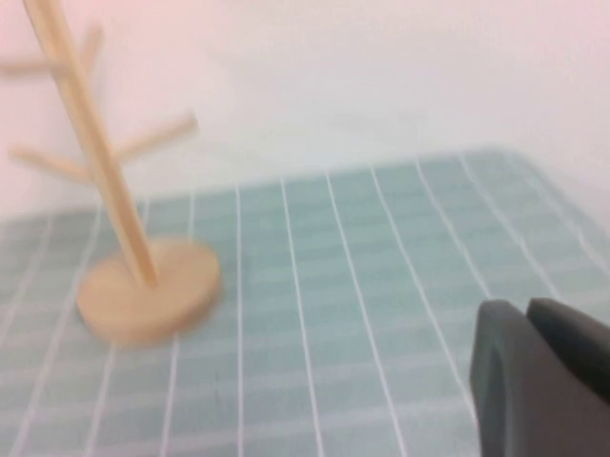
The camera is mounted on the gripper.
**depth from camera for pixel <145, 324>
A rough figure will do.**
approx. 40 centimetres

**Camera distance of pixel <174, 400>? A rough figure will do.**
approx. 35 centimetres

**Which is closer to where the photo was taken from, pixel <349, 325> or pixel <274, 240>?**
pixel <349, 325>

**need distance pixel <274, 240> to pixel <349, 325>
A rough figure will do.**
approx. 12 centimetres

**Does pixel <571, 171> appear closer to the camera than pixel <369, 236> in this picture? Write 1 for yes and 0 for no.**
0

**Let me know the depth of pixel <211, 242>. A rough figure will do.**
approx. 49 centimetres

**How far do you reckon pixel <145, 324> is from pixel <571, 171>? A rough figure will do.**
approx. 46 centimetres

**how far is it pixel <211, 242> to pixel <369, 236>
A rough figure will do.**
approx. 13 centimetres

